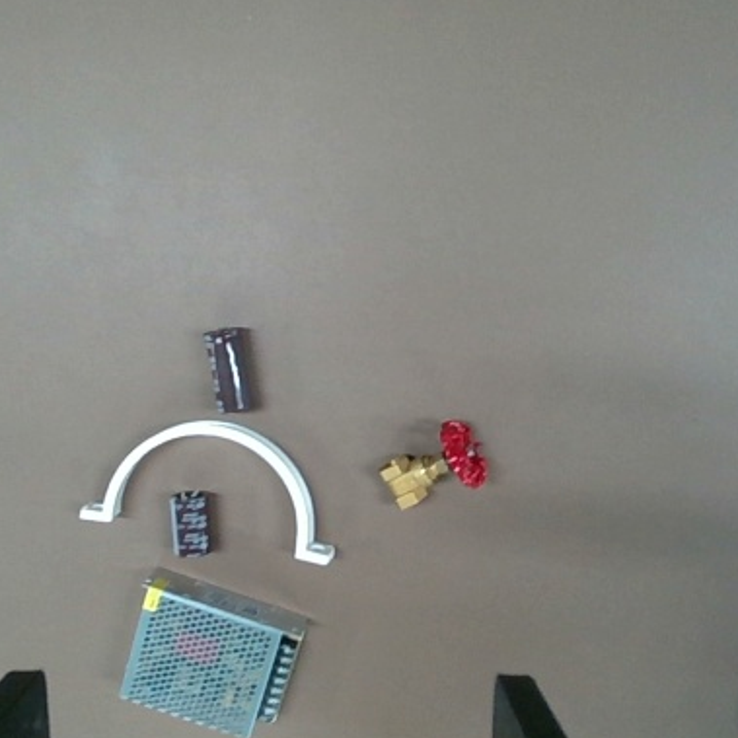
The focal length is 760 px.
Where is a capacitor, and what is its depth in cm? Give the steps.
Pixel: (230, 369)
Edges: (225, 327), (237, 412)
Apparent size = √((237 − 225)² + (412 − 327)²) = 86 px
Physical size ≈ 6.3 cm
Depth = focal length × physical size ÷ apparent size = 760 × 6.3 ÷ 86 = 55.7 cm
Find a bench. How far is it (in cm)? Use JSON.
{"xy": [312, 170], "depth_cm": 54.7}
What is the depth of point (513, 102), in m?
0.526
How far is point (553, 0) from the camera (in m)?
0.512
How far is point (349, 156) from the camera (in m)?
0.543
